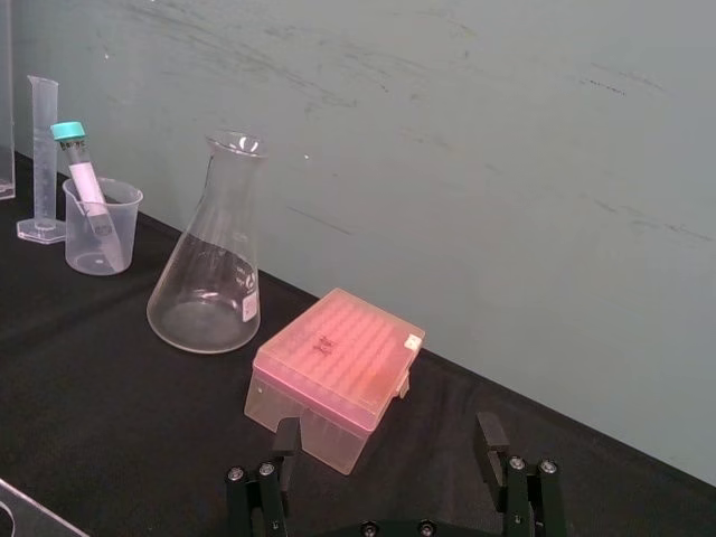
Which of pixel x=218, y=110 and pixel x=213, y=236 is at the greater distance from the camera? pixel x=218, y=110
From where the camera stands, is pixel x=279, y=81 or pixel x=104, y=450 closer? pixel x=104, y=450
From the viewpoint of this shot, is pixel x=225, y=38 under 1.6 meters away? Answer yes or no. yes
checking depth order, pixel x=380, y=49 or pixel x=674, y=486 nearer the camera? pixel x=674, y=486
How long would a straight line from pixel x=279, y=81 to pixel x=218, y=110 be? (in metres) about 0.125 meters
